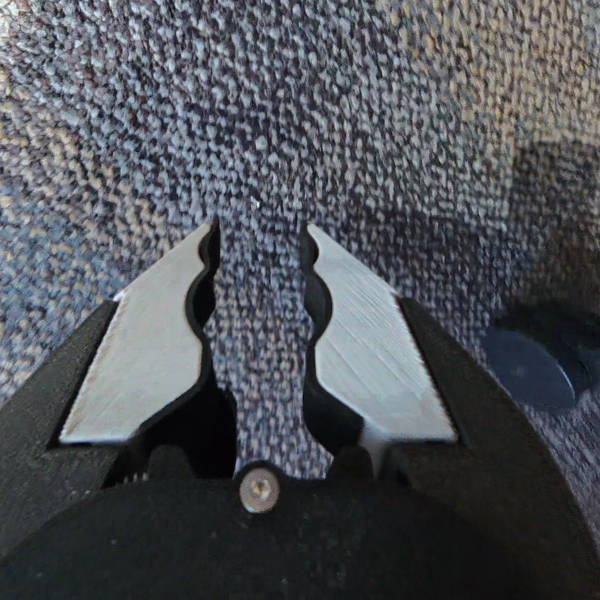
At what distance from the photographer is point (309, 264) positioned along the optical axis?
11.5cm

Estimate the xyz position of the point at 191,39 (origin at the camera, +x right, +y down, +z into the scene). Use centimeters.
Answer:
(-4.8, -11.6, 14.0)

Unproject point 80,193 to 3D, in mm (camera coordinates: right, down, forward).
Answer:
(-98, -48, 146)

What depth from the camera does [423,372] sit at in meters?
0.079

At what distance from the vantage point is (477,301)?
0.828 ft

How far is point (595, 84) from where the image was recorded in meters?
0.226

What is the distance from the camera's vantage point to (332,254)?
112mm

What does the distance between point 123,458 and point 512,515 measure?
0.061 metres

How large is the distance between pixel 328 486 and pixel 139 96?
6.40 inches

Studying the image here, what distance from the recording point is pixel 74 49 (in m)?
0.127

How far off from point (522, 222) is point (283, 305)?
0.553ft

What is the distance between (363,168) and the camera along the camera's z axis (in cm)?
19.0

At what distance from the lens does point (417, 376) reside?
0.256 ft

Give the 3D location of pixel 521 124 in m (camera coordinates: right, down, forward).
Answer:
(0.131, -0.108, 0.217)

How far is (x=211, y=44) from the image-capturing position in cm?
14.4
